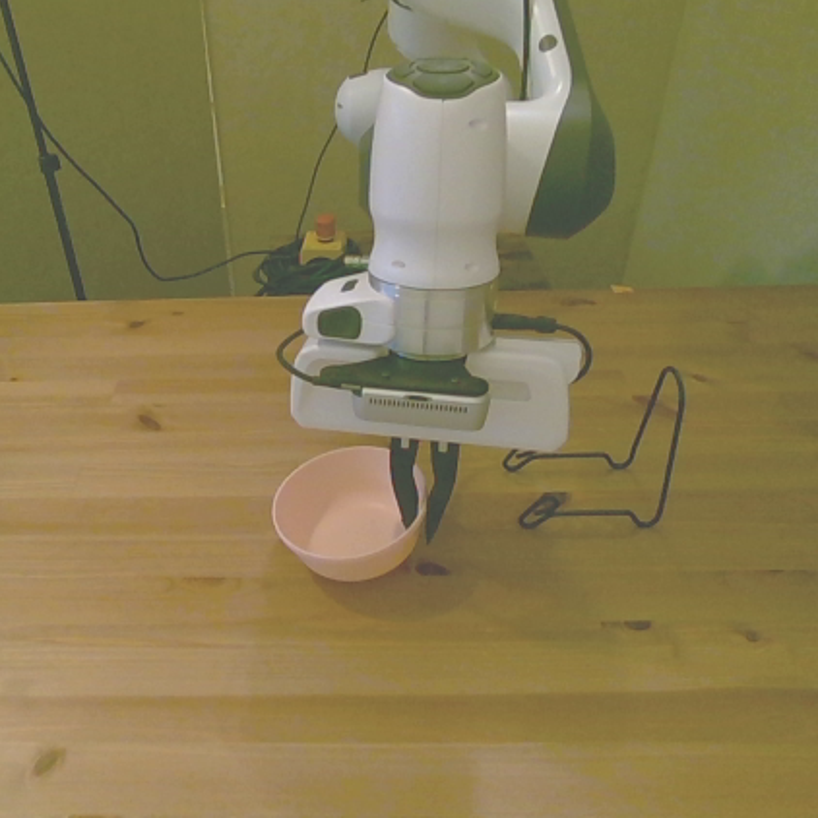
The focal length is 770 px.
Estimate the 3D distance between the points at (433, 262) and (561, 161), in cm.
12.6
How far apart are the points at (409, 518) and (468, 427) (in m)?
0.096
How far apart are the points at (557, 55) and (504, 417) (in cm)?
27.1
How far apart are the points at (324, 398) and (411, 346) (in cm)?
8.9
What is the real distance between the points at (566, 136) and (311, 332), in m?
0.217
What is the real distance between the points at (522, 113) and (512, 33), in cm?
13.1
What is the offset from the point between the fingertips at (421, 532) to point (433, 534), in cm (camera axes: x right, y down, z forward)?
0.7, -0.2, -1.5
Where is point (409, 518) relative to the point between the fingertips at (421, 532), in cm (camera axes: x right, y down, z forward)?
-1.1, -1.4, -1.5
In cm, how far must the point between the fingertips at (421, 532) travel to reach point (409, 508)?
3.1
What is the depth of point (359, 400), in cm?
55.1
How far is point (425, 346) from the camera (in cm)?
49.5
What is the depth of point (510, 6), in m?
0.607
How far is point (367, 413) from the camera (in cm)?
55.4
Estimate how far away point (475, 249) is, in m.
0.478
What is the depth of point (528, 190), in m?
0.528
